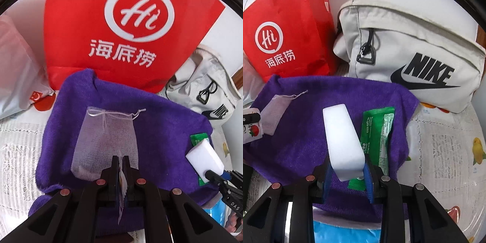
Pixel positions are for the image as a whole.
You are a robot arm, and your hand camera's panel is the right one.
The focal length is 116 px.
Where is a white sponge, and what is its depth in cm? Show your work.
Position in the image: (341, 138)
Endpoints: (327, 146), (358, 139)
Span in the image = √((358 − 327)² + (146 − 139)²) = 32 px
True span ≈ 3.1 cm
Depth = focal length × true span / span in the image = 116 × 3.1 / 32 = 11.2 cm
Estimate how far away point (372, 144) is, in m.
0.151
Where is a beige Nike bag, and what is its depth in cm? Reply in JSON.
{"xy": [420, 56], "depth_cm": 12.6}
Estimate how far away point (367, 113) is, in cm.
18.9
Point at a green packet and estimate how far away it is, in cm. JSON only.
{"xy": [377, 134], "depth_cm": 15.4}
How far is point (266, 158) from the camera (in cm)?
17.0
